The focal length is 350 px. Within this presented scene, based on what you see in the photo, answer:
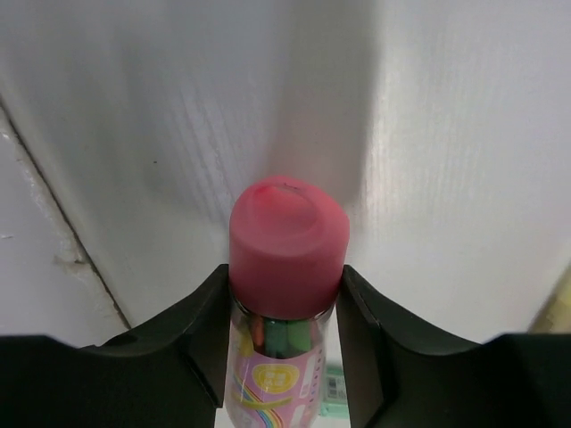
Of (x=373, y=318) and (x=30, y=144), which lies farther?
(x=30, y=144)

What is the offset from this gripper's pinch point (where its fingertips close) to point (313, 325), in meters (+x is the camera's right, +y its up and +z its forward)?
(0.010, -0.017, -0.024)

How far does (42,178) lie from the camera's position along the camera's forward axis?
149mm

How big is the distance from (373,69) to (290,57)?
30 millimetres

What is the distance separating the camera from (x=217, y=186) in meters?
0.15

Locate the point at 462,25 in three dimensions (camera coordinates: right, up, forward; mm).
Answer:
(56, 64, 115)

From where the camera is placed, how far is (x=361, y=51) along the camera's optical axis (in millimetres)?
120

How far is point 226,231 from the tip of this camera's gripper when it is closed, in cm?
3.5

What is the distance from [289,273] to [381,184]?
6.1 cm

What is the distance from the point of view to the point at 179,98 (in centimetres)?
13.1

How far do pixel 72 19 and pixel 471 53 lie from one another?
0.14m

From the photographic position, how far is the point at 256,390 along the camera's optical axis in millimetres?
130

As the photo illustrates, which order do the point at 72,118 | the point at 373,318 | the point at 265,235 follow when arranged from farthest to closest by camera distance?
the point at 72,118 > the point at 265,235 > the point at 373,318

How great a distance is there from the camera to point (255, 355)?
0.12 m

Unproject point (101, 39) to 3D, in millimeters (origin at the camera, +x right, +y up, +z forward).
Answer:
(-66, 62, 120)

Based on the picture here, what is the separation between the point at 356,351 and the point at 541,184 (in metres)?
0.11

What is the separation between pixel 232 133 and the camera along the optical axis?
137mm

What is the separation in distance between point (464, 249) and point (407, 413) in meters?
0.12

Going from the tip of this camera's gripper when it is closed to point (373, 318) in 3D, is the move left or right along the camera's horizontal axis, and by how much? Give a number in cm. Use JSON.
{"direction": "right", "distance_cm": 2.3}

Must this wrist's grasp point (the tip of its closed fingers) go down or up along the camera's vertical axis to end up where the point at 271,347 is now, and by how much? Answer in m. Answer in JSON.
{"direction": "down", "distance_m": 0.023}

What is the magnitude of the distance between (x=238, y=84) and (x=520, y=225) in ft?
0.45

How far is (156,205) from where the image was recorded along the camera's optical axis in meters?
0.16

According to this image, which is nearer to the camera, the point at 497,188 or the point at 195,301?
the point at 195,301

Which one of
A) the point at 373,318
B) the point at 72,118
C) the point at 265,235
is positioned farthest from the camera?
the point at 72,118

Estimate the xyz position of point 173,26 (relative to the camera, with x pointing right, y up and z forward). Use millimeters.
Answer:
(-40, 65, 117)

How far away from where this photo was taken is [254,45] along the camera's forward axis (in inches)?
4.73

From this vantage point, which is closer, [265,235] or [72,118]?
[265,235]
